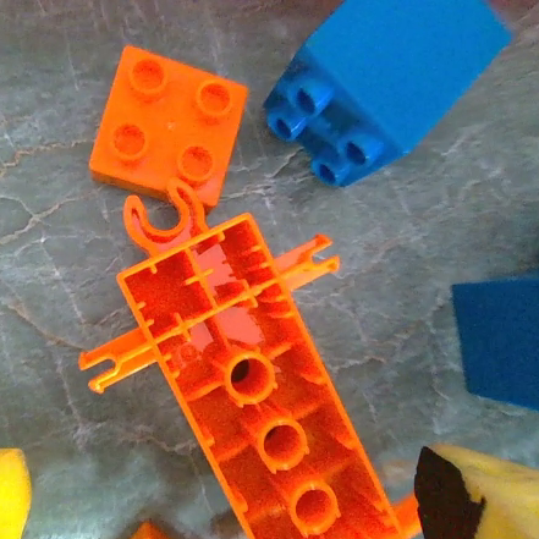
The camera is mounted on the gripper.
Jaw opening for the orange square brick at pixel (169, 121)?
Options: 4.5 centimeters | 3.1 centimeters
3.1 centimeters
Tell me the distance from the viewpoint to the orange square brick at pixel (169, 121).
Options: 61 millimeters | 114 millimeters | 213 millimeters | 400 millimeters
114 millimeters
